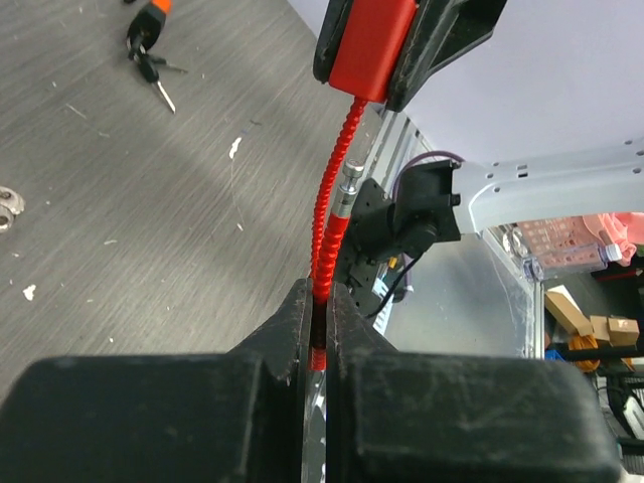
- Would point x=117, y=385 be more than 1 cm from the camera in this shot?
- Yep.
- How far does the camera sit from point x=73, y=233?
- 29.7 cm.
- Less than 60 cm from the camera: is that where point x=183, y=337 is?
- Yep.
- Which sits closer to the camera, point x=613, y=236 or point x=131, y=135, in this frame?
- Point x=131, y=135.
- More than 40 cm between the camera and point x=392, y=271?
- Yep.
